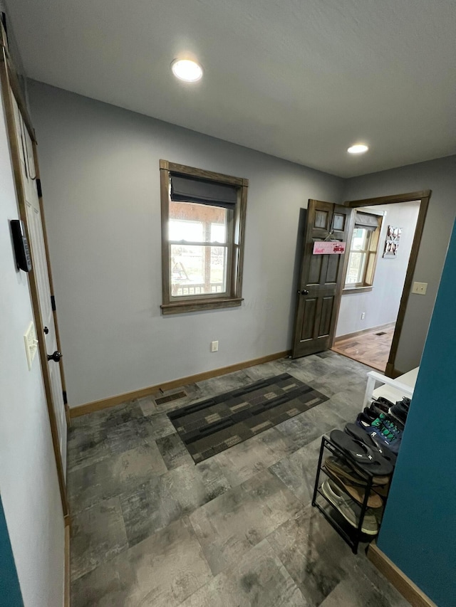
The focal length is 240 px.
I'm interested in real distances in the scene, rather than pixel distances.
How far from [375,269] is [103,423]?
15.6 feet

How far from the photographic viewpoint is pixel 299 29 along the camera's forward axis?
1119 millimetres

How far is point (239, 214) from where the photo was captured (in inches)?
99.3

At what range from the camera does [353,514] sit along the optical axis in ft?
4.10

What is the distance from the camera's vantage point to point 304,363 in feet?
10.6

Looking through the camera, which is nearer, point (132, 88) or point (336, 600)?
point (336, 600)

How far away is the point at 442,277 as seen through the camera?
878 mm

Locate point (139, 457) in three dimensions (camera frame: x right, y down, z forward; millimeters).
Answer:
(-631, 1095, 1693)

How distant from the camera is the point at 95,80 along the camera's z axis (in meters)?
1.51

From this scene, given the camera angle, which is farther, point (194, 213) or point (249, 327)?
point (249, 327)

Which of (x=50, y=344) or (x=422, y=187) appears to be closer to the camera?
(x=50, y=344)

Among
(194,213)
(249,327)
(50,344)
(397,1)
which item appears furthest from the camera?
(249,327)

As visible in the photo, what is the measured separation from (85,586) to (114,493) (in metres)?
0.41

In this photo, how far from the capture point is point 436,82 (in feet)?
4.59

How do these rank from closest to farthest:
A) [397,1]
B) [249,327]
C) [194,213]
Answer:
1. [397,1]
2. [194,213]
3. [249,327]

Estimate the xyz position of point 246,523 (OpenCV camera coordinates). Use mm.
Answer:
(100, 1207, 1305)

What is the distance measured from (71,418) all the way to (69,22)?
254 cm

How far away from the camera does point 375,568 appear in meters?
1.15

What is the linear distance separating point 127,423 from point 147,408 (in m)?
0.23

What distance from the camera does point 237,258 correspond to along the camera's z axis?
265 cm

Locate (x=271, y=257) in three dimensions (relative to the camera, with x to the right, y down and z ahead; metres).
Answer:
(0.53, -0.56, 2.90)

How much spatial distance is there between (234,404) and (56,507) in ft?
4.89

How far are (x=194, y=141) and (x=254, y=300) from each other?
1.73m
